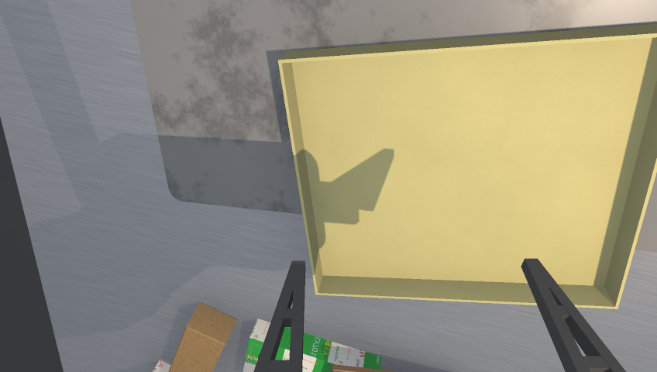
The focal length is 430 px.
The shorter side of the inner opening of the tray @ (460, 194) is 5.7 inches.
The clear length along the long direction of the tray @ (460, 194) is 6.7 inches.
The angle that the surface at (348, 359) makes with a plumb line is 0°.
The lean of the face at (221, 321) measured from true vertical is 0°.
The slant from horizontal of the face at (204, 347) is 0°.
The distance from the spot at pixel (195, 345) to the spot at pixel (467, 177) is 8.8 inches.
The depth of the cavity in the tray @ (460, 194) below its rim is 0.7 inches.
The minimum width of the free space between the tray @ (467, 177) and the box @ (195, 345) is 3.3 inches.
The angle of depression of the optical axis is 59°.
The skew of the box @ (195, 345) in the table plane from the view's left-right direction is 66°.
